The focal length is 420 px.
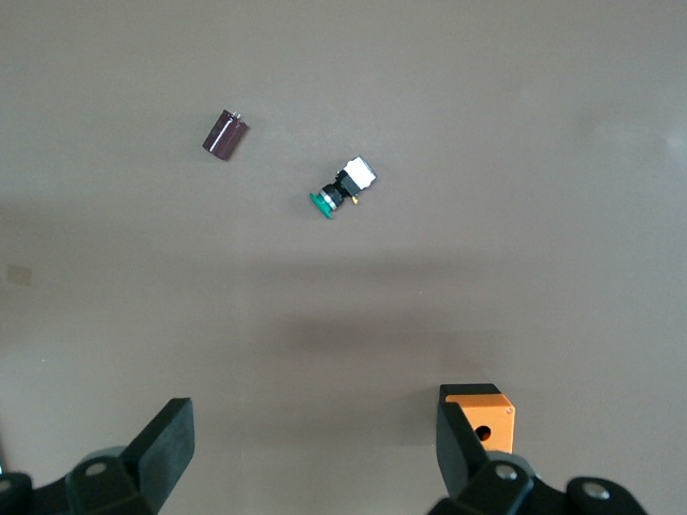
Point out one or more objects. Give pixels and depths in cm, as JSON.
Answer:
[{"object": "green-capped button", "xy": [341, 189], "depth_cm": 49.8}]

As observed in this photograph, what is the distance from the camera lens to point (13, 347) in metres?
0.537

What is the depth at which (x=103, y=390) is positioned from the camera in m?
0.550

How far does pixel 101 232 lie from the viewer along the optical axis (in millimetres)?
516

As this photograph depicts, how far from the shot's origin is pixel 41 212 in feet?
1.674

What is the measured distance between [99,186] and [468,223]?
1.517 ft

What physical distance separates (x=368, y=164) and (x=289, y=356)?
10.60 inches

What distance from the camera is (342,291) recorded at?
0.538 m

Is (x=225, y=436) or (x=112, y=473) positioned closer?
(x=112, y=473)

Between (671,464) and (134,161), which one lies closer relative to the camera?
(134,161)

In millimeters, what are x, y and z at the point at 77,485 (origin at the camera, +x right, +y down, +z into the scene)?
(-69, 58, 106)

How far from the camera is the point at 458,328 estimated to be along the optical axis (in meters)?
0.551

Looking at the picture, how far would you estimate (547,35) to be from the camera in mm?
495

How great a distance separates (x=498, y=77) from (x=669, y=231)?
30.3 cm

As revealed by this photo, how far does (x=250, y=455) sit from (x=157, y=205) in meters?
0.358

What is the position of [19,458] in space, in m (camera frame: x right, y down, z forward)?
(-0.444, 0.272, 0.562)

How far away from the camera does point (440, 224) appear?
0.528 metres

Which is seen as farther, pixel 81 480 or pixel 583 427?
pixel 583 427
